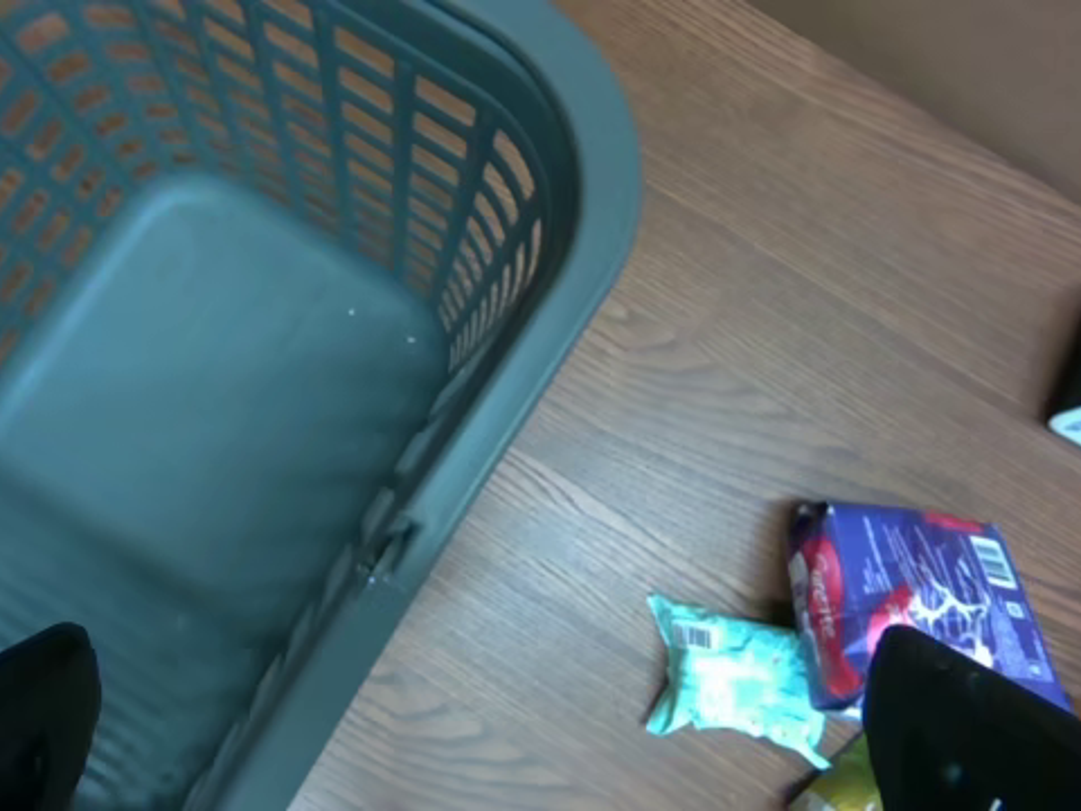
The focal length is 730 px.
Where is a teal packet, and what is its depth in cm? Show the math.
Position in the image: (739, 688)
Opposite edges: (729, 728), (751, 622)
Apparent size = √((751 - 729)² + (728 - 622)²) = 108 px
True size ≈ 6.5 cm
Depth = focal length × true size / apparent size = 730 × 6.5 / 108 = 43.9 cm
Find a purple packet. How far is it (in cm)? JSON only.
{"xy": [888, 564], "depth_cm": 42.2}
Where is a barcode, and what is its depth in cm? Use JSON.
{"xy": [989, 550], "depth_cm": 43.9}
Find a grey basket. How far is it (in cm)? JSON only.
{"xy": [188, 248], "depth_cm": 47.8}
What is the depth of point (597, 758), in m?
0.464
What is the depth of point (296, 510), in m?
0.466
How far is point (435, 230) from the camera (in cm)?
35.4
